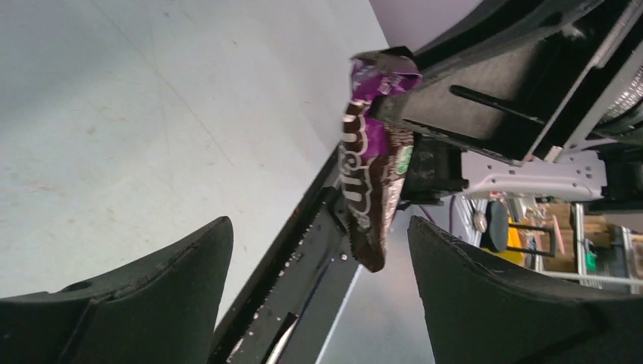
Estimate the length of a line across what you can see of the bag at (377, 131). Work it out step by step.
True span ≈ 10.5 cm
Endpoints: (361, 264), (387, 54)
Span in the image = √((387 − 361)² + (264 − 54)²) = 212 px
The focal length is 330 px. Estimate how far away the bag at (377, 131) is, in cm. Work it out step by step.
Depth = focal length × true span / span in the image = 330 × 10.5 / 212 = 16.3 cm
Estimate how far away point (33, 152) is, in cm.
22.2
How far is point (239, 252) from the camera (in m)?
0.34
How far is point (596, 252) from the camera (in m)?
3.68
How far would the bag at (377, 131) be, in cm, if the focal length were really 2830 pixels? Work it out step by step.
Depth = focal length × true span / span in the image = 2830 × 10.5 / 212 = 140.2 cm
